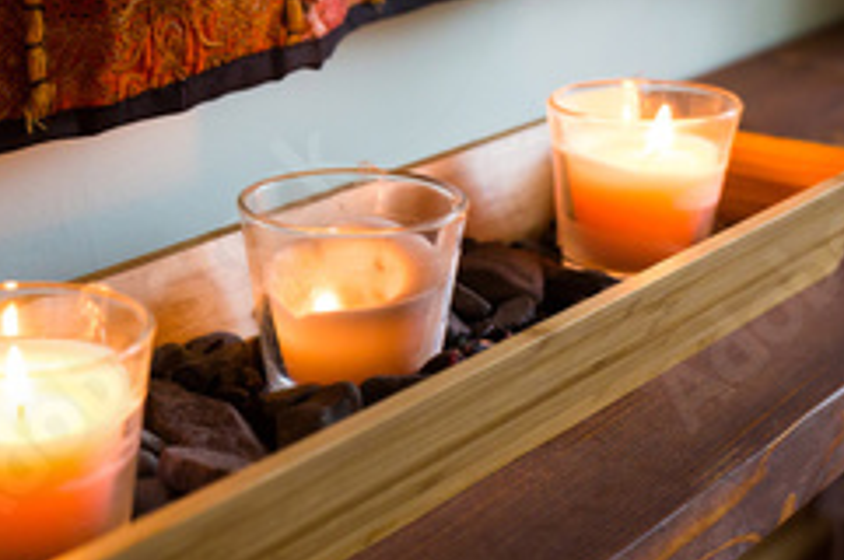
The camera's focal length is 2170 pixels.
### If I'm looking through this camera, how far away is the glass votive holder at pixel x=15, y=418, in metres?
0.490 m.

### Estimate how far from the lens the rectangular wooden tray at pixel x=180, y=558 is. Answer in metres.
0.459 m.

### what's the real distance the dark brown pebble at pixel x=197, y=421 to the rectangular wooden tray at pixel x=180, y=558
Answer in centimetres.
11.1 cm.

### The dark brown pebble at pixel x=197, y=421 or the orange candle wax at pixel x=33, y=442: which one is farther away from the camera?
The dark brown pebble.

